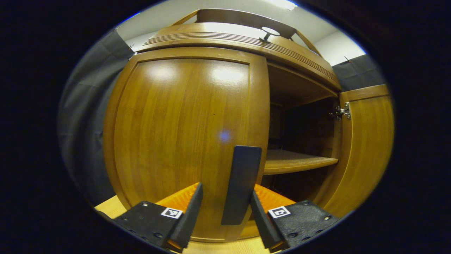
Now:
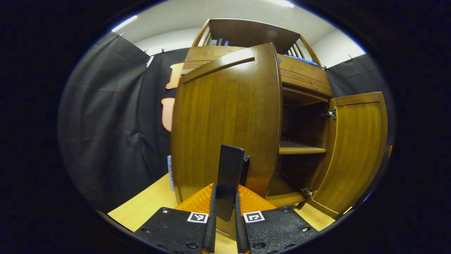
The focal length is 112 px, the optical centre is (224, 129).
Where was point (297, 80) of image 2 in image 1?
[304, 62]
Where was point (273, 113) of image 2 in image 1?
moved
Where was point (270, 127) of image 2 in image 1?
moved
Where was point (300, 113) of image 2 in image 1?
[296, 115]
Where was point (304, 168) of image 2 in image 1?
[304, 184]
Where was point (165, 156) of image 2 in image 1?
hidden
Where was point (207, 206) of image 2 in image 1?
on the gripper
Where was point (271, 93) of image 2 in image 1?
moved
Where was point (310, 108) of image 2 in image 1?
[311, 108]
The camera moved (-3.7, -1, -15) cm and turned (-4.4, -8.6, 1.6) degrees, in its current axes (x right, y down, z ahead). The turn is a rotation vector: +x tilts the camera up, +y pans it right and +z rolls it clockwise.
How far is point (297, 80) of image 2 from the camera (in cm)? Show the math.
Same point in image 1: (304, 62)
Lens distortion: too large to triangulate
Estimated depth: about 27.1 cm
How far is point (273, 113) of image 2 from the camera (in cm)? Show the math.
Same point in image 1: it moved, so can't triangulate
Estimated depth: about 12.5 cm
